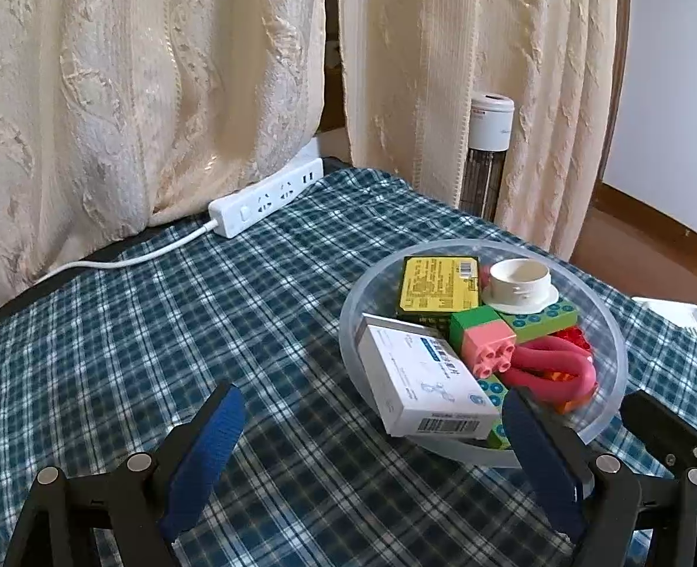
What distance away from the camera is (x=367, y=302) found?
0.928 feet

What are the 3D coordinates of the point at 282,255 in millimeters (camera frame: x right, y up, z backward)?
(-72, 30, -386)

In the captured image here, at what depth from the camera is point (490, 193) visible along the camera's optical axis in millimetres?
687

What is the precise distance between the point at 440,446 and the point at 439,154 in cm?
50.9

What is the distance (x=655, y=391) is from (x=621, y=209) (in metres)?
2.474

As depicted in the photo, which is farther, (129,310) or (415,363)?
(129,310)

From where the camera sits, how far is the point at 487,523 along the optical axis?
0.164 m

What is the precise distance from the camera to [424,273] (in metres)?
0.287

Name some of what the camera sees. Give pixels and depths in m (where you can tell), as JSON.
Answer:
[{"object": "clear plastic bowl", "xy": [619, 359]}, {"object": "yellow-green box", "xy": [438, 283], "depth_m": 0.275}, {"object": "white power strip", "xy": [265, 198], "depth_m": 0.447}, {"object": "white box", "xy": [418, 389], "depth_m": 0.181}]

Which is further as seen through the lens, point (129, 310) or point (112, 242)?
point (112, 242)

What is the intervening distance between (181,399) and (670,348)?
0.434 metres

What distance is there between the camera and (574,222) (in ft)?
4.168

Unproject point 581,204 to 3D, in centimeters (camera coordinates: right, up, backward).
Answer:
(94.6, 33.0, -122.4)

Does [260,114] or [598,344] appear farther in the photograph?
[260,114]

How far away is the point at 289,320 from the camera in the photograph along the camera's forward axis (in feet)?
1.005

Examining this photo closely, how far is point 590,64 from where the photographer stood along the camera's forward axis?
0.866 metres

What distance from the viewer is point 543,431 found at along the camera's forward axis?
0.258 ft

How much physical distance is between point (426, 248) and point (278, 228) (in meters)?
0.193
